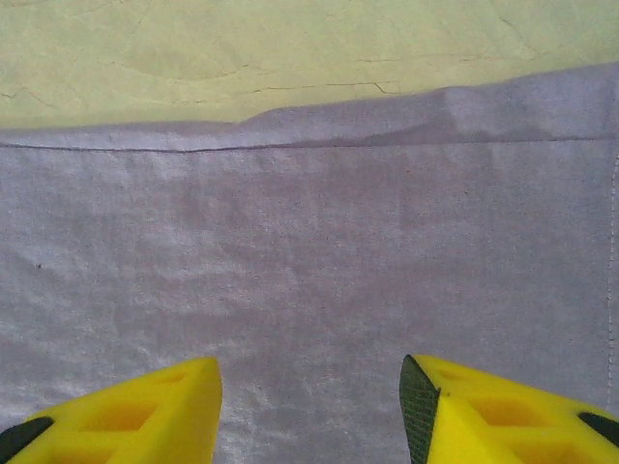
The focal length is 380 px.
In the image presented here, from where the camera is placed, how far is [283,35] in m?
0.154

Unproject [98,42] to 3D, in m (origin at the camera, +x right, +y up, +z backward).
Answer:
(-0.088, 0.081, -0.160)

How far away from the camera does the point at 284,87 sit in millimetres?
153

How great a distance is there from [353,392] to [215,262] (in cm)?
7.5

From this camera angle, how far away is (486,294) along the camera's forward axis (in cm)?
14.4

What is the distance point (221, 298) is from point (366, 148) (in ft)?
0.271

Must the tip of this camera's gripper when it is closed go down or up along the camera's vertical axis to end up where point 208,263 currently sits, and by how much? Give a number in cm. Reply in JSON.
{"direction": "up", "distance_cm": 2.3}

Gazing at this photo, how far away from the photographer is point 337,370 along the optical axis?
5.81 inches

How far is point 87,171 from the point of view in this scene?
0.520 ft

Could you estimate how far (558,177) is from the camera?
0.143 meters

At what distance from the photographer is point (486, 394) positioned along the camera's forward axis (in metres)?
0.071

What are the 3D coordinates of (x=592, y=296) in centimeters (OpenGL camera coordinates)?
(10.8, -2.4, -14.1)

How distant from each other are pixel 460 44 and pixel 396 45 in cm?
2.5

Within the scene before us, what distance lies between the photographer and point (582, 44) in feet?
0.472

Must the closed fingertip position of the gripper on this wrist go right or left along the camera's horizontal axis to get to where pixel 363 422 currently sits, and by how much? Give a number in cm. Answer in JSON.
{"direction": "right", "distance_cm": 2.1}

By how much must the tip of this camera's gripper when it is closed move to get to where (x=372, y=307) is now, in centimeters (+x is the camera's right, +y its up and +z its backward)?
(2.5, 0.6, -5.5)

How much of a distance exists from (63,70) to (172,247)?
3.57 inches

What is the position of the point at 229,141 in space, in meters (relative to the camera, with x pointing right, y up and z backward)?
(-0.031, 0.037, -0.154)

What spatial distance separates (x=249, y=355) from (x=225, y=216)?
0.056 metres

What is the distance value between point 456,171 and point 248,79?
0.297 feet

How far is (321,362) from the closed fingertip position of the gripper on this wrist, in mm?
58

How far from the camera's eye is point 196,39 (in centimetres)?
15.7
